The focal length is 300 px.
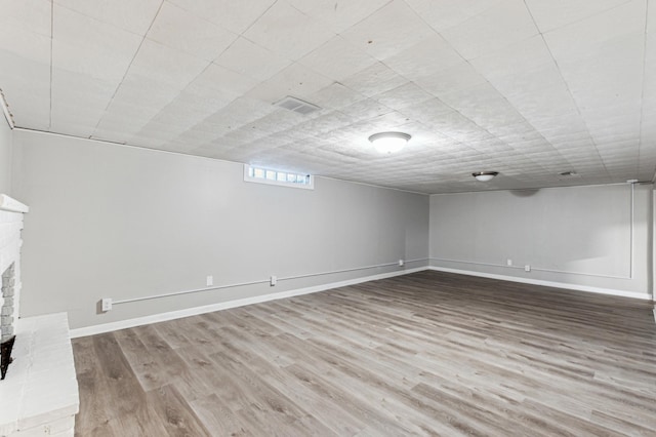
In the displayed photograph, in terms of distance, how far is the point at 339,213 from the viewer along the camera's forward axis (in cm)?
645

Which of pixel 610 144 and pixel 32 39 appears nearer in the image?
pixel 32 39

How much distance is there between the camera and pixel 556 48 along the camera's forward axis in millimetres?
1649

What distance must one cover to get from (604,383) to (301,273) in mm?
4271

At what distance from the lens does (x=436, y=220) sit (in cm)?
905

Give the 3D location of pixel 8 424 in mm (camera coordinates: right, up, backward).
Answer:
(-1576, -1014, -1503)

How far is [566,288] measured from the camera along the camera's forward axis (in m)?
6.67

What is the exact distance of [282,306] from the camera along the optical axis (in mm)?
4887

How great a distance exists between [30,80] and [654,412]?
494cm

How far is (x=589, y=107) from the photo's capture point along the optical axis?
95.0 inches

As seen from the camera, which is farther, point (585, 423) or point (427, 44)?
point (585, 423)

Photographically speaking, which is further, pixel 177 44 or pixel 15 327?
pixel 15 327

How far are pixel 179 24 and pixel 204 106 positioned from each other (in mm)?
1094

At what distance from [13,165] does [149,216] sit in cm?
134

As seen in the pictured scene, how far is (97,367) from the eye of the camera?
2.74 m

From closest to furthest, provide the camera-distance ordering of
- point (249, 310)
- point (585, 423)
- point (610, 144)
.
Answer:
point (585, 423) < point (610, 144) < point (249, 310)

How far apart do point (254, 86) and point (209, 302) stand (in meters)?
3.43

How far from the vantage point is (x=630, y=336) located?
3742mm

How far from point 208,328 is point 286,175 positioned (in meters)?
2.86

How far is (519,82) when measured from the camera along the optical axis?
2047 mm

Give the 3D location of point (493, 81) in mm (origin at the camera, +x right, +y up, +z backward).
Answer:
(1109, 917, -2041)

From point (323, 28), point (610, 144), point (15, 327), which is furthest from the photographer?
point (610, 144)

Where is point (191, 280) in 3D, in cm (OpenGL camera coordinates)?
(-195, -88, -434)
